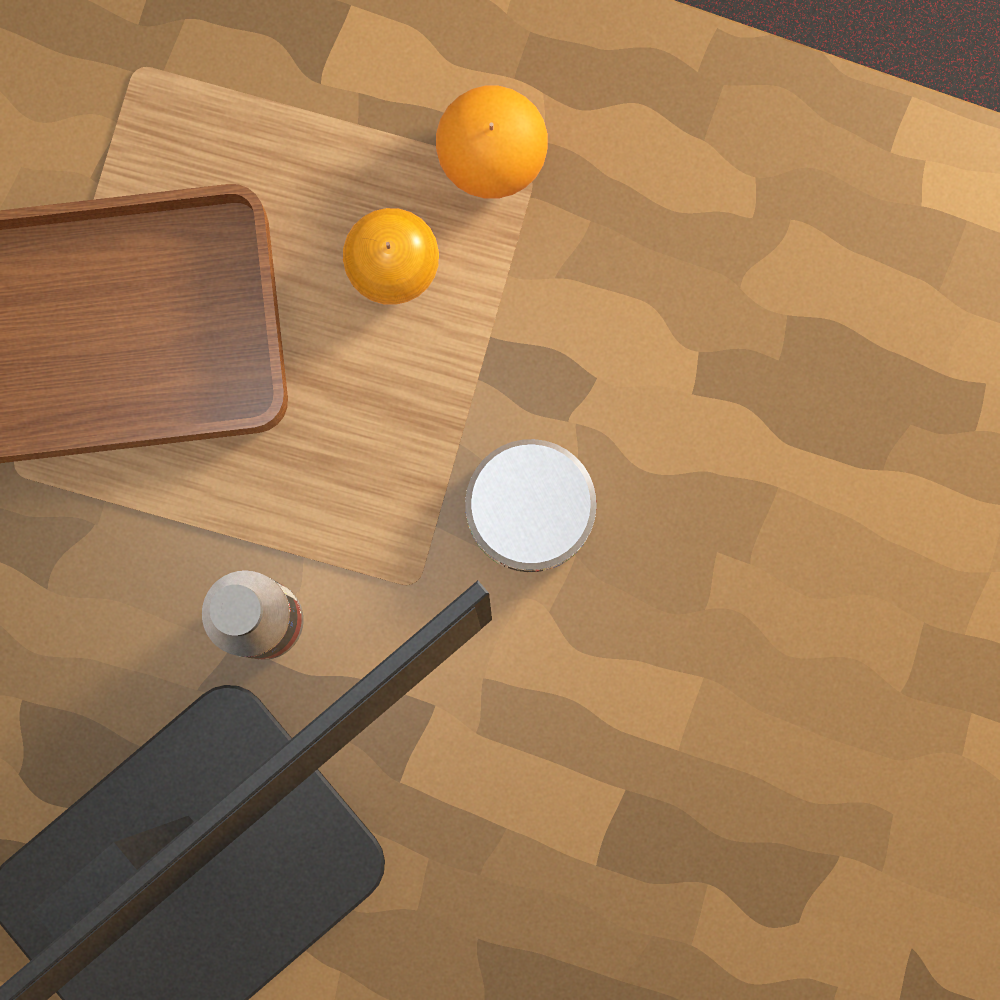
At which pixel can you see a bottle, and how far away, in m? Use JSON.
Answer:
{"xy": [252, 616], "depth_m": 1.265}

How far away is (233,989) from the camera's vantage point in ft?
4.550

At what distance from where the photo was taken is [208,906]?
1392 millimetres

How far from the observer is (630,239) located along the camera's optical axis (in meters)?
1.443

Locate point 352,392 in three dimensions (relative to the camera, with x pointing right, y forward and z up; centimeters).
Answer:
(-9.8, 143.1, 7.1)

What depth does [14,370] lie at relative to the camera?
142.9 centimetres

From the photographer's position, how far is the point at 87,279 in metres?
1.435

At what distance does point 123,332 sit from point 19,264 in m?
0.084

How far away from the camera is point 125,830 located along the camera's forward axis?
1396 millimetres

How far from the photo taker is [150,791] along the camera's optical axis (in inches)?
55.07

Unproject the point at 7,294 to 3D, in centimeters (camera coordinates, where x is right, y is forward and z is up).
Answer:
(-32.8, 143.4, 13.7)

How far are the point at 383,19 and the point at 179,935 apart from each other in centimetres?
62.3

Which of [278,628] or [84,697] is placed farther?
[84,697]

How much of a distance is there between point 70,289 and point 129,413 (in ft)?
0.304

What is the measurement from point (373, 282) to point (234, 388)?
0.122 metres

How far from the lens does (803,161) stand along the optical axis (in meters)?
1.448

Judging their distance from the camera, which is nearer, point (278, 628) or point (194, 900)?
point (278, 628)
